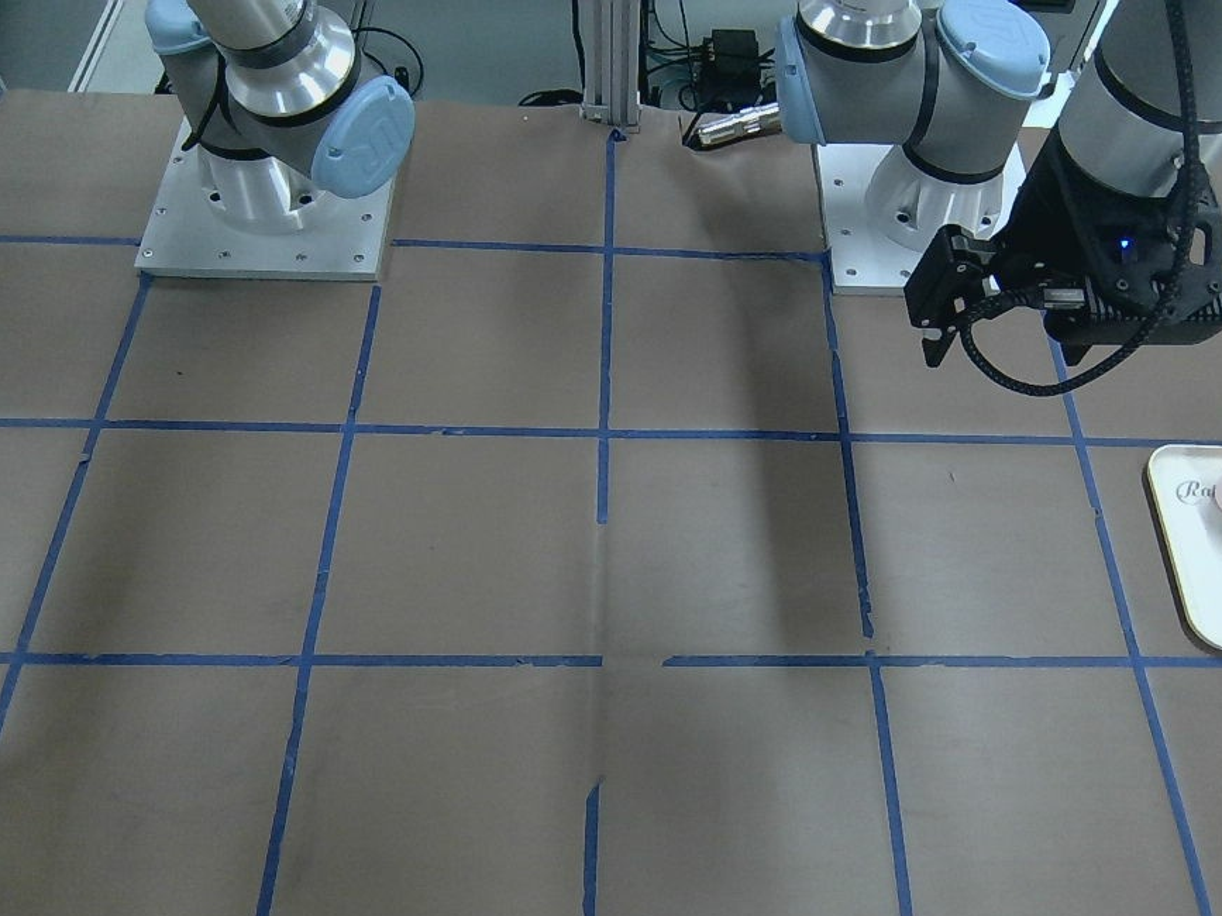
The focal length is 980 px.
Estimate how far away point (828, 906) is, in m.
0.762
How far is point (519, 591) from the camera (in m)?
0.884
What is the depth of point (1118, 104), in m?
0.431
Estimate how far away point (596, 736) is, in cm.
82.3
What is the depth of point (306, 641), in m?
0.853
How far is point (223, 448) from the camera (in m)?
0.944
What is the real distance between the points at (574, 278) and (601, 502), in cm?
28.2
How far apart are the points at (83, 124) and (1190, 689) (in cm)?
133.5
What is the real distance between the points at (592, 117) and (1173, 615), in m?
0.840
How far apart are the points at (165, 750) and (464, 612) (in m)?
0.261
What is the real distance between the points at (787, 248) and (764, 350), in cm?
14.7
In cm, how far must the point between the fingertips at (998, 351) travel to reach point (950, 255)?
11.9
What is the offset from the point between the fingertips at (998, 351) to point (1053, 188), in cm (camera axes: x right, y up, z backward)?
-2.1, 5.6, 14.7
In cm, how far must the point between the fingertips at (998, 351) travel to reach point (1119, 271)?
17.9
